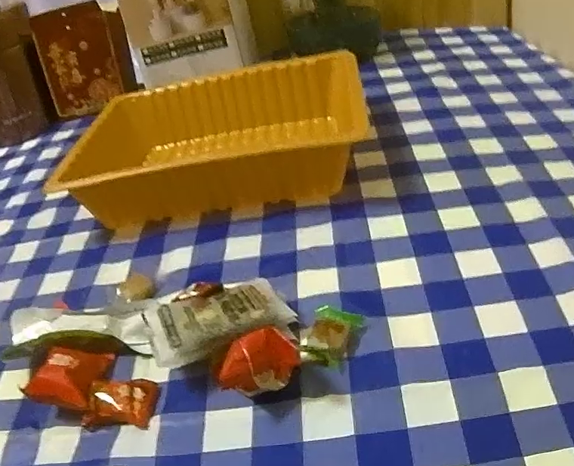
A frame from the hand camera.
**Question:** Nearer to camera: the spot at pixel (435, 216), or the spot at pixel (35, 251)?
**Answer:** The spot at pixel (435, 216).

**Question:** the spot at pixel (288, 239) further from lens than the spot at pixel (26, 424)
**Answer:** Yes.

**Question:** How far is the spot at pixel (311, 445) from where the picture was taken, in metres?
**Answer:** 0.277 m.

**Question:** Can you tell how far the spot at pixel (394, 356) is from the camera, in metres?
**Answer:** 0.317 m.

